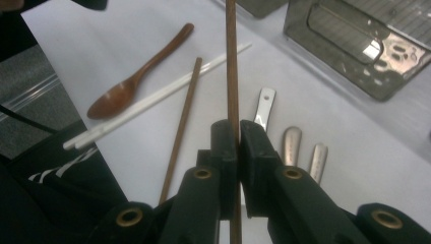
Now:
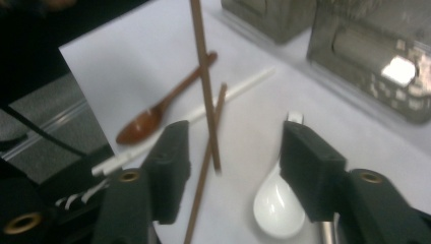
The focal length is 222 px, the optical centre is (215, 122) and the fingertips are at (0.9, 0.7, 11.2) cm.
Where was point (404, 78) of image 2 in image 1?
[370, 56]
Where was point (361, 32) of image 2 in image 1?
[334, 8]
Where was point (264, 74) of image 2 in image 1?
[241, 49]
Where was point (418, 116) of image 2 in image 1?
[381, 94]
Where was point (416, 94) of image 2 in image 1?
[381, 72]
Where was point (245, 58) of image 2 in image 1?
[222, 31]
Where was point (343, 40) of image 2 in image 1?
[317, 16]
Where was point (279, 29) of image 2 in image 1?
[257, 3]
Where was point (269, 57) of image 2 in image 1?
[247, 31]
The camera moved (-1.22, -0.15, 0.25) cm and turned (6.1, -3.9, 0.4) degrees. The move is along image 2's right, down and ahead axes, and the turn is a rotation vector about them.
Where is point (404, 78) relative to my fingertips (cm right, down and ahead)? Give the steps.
Same point in image 1: (370, 56)
Lens distortion: small
With the camera's turn undone = (370, 56) rotated by (-6.1, 3.9, -0.4) degrees = (389, 77)
Shift in x = 389 - 404 = -15 px
Pixels from centre = 389 - 215 = 174 px
Depth = (focal length × move right - pixels from centre × move ahead) / shift = (222 × (-1.22) - 174 × 0.25) / (-15) = (-270.84 - 43.5) / (-15) = -314.34 / (-15) = 21.0 cm
Right of the camera ≈ 18.1 cm
Down from the camera ≈ -4.1 cm
Offset = (right, down, depth) - fingertips = (18.1, -4.1, 21.0) - (0.9, 0.7, 11.2) = (17.2, -4.8, 9.8) cm
Would closing now pinch that exact spot? no
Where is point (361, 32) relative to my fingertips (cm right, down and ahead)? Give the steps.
Same point in image 1: (334, 8)
Lens distortion: small
With the camera's turn undone = (334, 8) rotated by (-6.1, 3.9, -0.4) degrees = (347, 32)
Shift in x = 347 - 361 = -14 px
Pixels from centre = 347 - 215 = 132 px
Depth = (focal length × move right - pixels from centre × move ahead) / shift = (222 × (-1.22) - 132 × 0.25) / (-14) = (-270.84 - 33) / (-14) = -303.84 / (-14) = 21.7 cm
Right of the camera ≈ 14.5 cm
Down from the camera ≈ -8.9 cm
Offset = (right, down, depth) - fingertips = (14.5, -8.9, 21.7) - (0.9, 0.7, 11.2) = (13.6, -9.6, 10.5) cm
Would closing now pinch that exact spot? no
